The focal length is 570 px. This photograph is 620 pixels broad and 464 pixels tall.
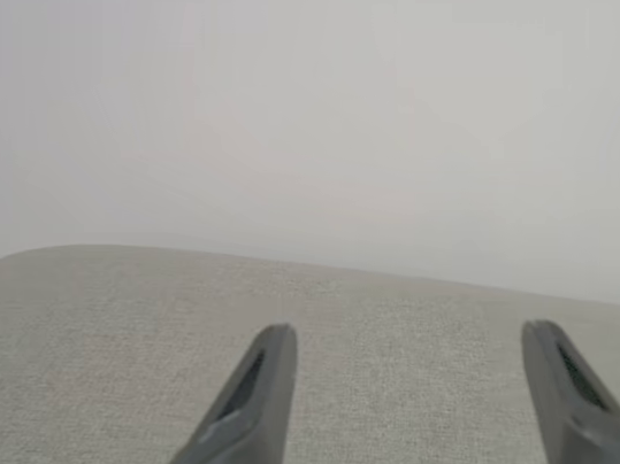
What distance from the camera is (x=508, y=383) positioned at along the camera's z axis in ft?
1.015

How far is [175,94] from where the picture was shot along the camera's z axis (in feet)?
1.946

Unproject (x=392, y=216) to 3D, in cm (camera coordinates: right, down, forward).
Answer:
(9.5, -1.8, 62.7)

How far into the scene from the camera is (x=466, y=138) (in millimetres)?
585

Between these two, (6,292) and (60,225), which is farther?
(60,225)

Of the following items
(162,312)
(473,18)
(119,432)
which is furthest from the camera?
(473,18)

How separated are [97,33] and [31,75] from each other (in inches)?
3.12

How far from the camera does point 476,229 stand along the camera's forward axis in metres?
0.627

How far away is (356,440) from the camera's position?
280 mm

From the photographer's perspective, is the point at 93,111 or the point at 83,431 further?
the point at 93,111

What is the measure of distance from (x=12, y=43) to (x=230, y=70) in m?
0.202

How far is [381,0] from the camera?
0.535 meters

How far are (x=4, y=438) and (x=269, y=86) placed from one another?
1.293ft

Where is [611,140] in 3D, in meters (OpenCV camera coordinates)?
(0.329, -0.102, 0.572)

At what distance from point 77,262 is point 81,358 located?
0.453 ft

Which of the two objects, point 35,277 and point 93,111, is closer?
point 35,277

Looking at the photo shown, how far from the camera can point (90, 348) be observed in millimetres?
358

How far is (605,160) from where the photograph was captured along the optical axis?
0.581 meters

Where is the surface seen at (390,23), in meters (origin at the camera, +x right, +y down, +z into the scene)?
(0.079, -0.201, 0.543)

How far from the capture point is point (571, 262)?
636 mm

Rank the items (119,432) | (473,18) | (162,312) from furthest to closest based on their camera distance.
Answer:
(473,18) > (162,312) > (119,432)

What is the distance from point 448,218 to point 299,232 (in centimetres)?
16.8

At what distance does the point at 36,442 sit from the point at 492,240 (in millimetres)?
493
